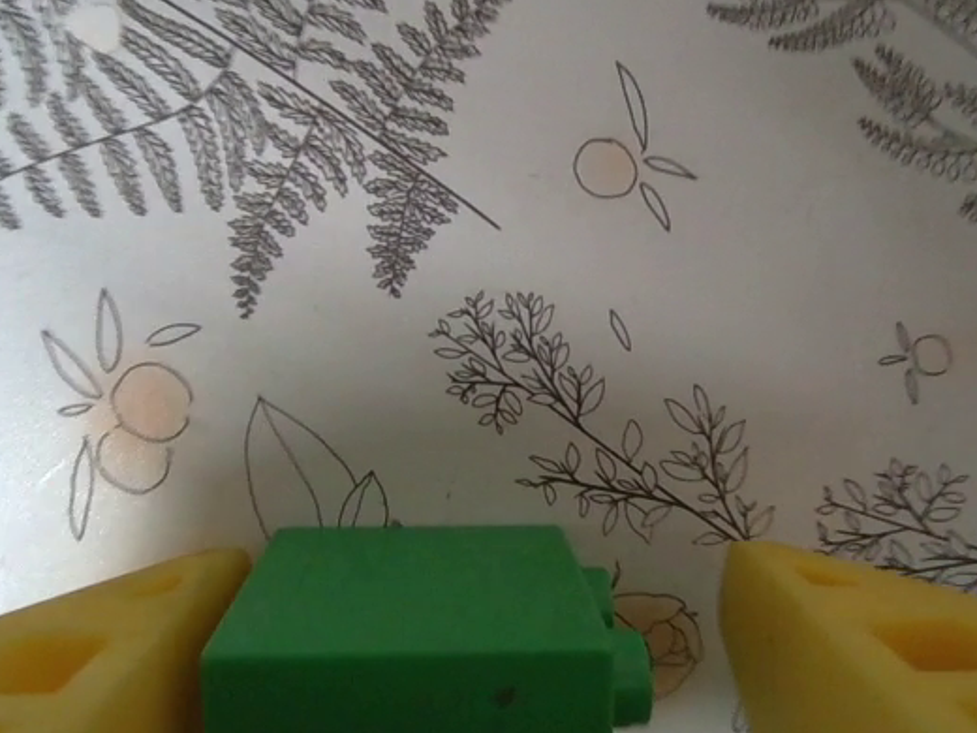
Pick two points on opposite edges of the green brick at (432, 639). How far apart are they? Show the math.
True size ≈ 3.8 cm
Opposite edges: (213, 639), (617, 639)
Size in pixels = 617 − 213 = 404 px
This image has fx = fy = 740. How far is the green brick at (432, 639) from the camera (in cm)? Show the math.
Depth = focal length × true size ÷ size in pixels = 740 × 3.8 ÷ 404 = 7.0 cm
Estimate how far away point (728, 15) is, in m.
0.097
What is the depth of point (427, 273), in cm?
9.6
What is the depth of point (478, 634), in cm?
7.0
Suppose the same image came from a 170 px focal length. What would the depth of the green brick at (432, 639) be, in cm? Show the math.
Depth = focal length × true size ÷ size in pixels = 170 × 3.8 ÷ 404 = 1.6 cm
